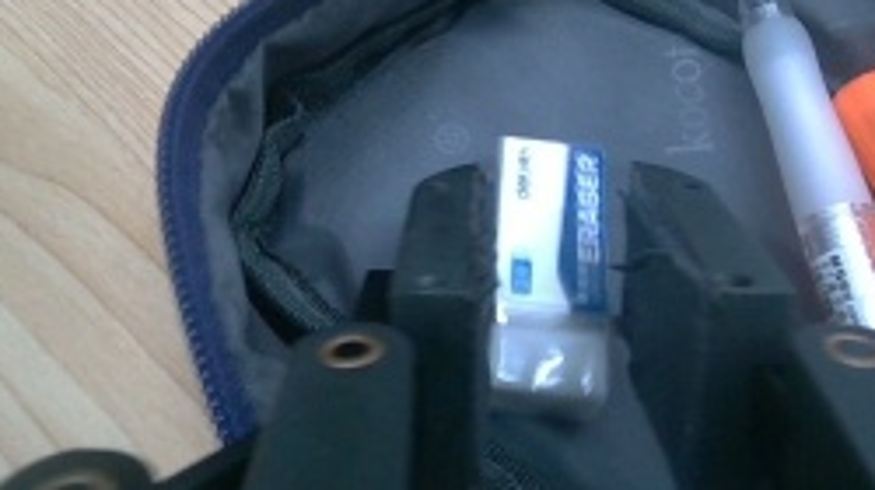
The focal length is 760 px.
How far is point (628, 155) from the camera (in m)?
0.138
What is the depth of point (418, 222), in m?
0.087
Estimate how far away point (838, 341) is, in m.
0.069
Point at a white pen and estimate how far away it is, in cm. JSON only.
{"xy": [845, 246], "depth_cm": 11.1}
